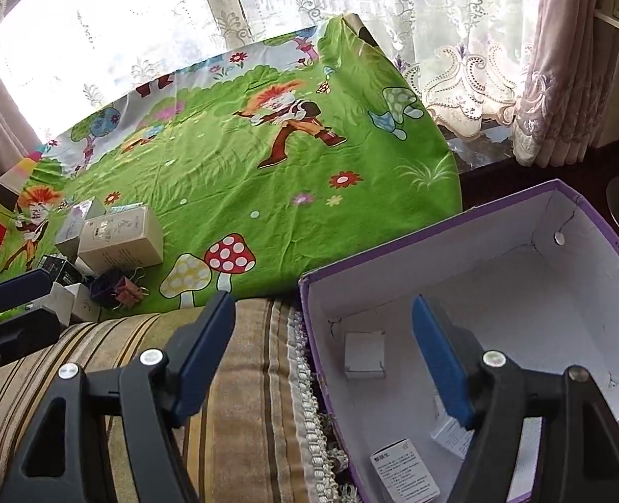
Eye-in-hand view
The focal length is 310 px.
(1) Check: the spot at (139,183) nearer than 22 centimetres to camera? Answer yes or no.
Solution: no
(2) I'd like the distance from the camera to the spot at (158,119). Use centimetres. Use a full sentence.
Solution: The camera sees the spot at (158,119) at a depth of 60.9 centimetres.
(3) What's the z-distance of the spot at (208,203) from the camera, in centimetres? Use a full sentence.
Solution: Along the camera's viewing axis, the spot at (208,203) is 37.7 centimetres out.
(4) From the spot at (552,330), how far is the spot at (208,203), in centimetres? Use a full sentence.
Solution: Measured in 3D, the distance from the spot at (552,330) to the spot at (208,203) is 44.5 centimetres.
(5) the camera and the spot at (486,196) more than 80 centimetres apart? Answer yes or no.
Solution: yes
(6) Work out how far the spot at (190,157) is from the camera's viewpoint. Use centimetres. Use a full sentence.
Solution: Relative to the camera, the spot at (190,157) sits at a depth of 45.8 centimetres.
